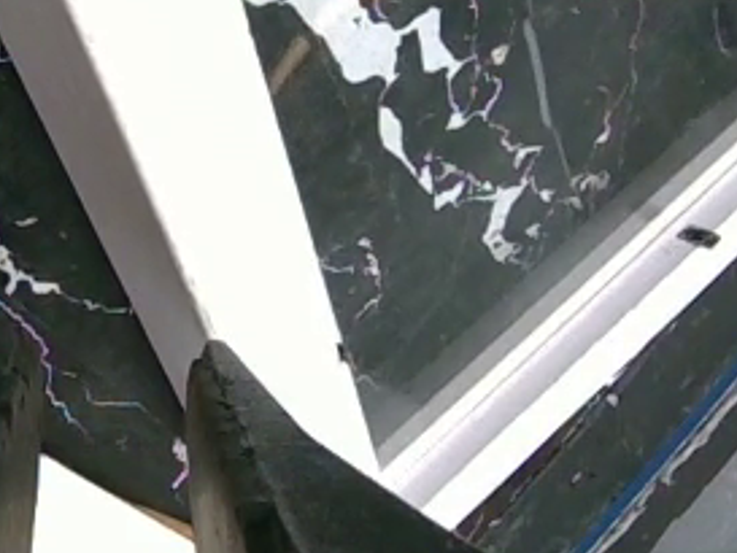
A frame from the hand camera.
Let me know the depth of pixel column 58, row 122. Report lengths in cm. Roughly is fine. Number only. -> 14
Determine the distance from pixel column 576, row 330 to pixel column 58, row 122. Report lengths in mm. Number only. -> 136
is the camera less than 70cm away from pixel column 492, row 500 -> Yep
